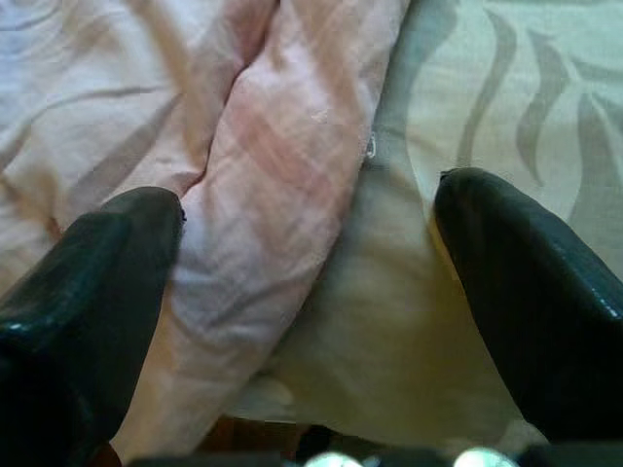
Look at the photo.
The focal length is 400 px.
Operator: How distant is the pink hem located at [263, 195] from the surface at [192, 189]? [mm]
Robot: 22
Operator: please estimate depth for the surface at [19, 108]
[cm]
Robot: 11.9
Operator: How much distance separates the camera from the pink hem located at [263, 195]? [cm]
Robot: 10.3
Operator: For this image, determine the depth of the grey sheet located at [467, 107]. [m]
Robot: 0.110
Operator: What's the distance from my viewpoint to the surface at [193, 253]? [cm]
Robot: 10.4
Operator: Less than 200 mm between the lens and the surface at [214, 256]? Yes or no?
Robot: yes
